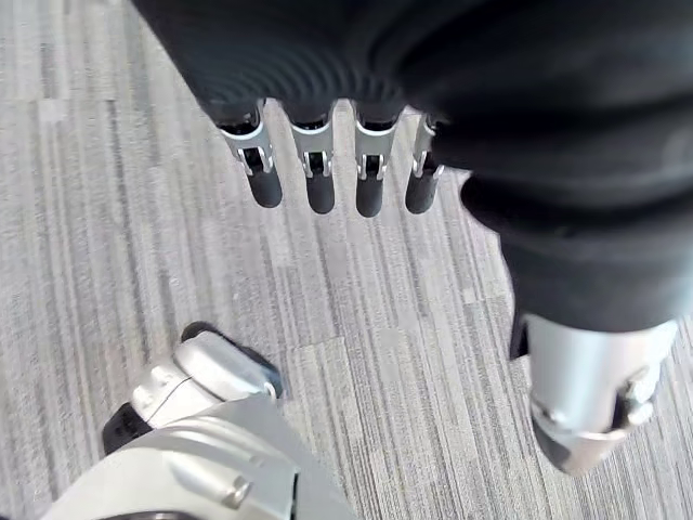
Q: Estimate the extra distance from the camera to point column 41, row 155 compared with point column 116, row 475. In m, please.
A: About 0.337 meters
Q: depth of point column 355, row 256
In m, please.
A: About 0.673 meters
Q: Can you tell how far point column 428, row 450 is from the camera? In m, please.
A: About 0.676 meters
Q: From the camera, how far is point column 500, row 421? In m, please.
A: About 0.759 meters
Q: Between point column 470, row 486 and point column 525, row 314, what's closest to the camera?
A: Point column 525, row 314
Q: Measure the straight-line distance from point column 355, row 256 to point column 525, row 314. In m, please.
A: About 0.575 meters
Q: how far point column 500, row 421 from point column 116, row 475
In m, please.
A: About 0.789 meters
